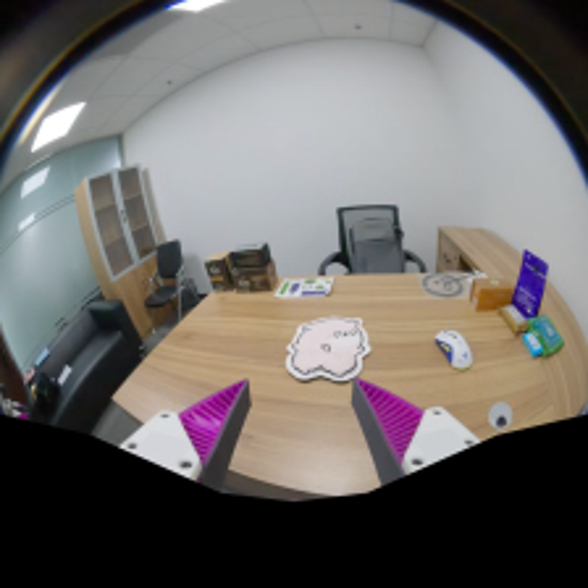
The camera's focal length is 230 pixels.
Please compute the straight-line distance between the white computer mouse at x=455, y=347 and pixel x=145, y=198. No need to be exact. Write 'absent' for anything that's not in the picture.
9 feet.
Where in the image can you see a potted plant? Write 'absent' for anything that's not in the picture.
absent
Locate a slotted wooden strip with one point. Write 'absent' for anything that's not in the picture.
absent
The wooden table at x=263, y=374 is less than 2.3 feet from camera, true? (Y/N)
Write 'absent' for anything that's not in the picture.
Y.
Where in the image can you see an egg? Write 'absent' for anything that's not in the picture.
absent
